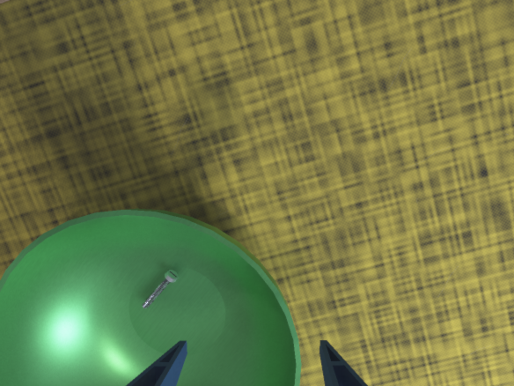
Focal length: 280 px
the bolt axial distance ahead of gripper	7 centimeters.
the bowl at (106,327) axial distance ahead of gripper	8 centimeters.
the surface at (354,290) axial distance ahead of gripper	8 centimeters.
